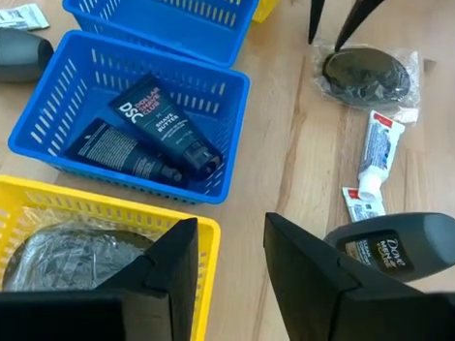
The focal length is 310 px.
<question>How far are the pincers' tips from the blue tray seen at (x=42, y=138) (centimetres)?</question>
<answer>roughly 18.3 cm</answer>
